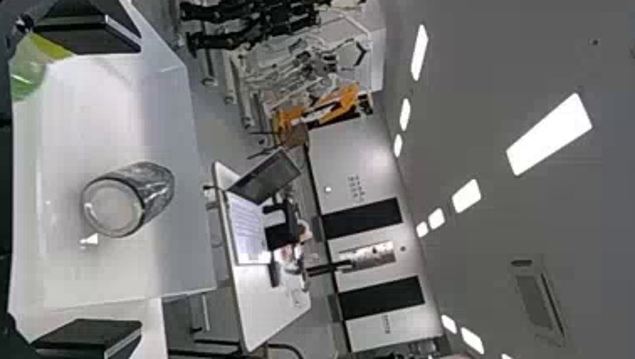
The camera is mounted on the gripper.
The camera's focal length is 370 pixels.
| sensor-to-spot at (482, 76) distance (centimetres) | 375 |
| d(the spot at (587, 54), the spot at (482, 76)) (centimetres) | 155 |
| the spot at (224, 99) distance from lens (centimetres) | 398 |
| the spot at (521, 202) range from camera (centimetres) | 352 |
| est. distance the spot at (183, 19) to the spot at (224, 99) (centimetres) | 102 |
| the spot at (183, 19) distance from viewpoint (centimetres) | 309 |
